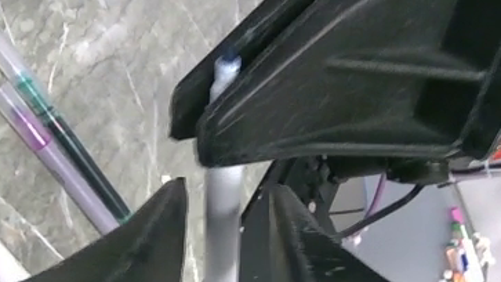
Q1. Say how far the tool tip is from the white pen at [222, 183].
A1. 0.4 in.

